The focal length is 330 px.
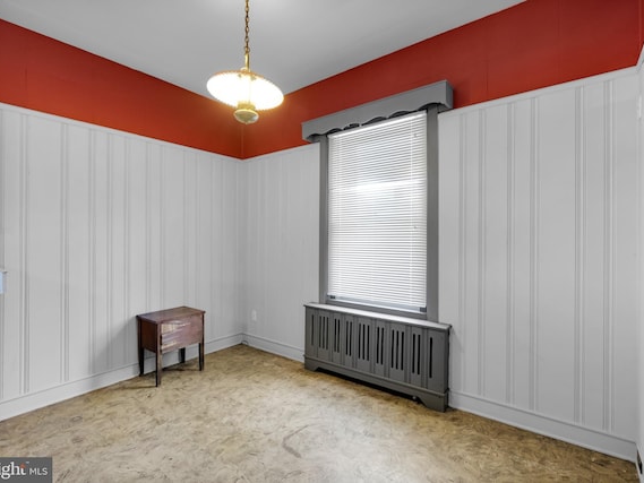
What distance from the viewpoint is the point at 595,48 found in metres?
2.01

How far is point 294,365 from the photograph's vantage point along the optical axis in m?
3.49

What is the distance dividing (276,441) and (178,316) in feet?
5.30

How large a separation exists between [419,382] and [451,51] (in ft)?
8.68

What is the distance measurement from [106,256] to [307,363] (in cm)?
213

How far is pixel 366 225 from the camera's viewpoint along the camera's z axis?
10.2ft

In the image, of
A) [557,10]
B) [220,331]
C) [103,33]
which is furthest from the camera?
[220,331]

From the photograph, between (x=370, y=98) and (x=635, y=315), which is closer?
(x=635, y=315)

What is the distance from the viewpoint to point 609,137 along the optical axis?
1947 mm

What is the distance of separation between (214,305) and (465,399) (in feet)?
9.20

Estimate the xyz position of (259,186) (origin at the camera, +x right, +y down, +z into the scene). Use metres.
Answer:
(-0.74, -0.67, 4.03)

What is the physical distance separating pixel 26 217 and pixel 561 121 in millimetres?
3925

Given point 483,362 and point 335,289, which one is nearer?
point 483,362

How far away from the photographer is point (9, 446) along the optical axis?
2179 millimetres

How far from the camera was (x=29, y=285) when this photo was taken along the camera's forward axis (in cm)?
267

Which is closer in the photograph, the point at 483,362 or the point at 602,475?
the point at 602,475

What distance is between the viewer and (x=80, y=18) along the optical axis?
8.41 ft

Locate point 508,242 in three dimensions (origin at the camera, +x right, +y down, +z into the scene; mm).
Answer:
(1331, 8, 2302)

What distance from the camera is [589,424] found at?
6.60 feet

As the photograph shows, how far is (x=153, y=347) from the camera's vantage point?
3.08 meters

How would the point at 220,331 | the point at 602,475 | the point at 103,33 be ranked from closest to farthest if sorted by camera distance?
the point at 602,475
the point at 103,33
the point at 220,331

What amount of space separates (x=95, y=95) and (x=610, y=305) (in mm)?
4281

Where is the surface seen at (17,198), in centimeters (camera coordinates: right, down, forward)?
(-230, -33, 262)
